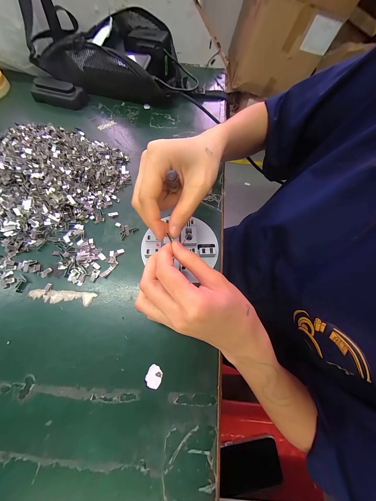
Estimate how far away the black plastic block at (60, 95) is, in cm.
35.2
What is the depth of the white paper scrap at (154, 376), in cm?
19.2
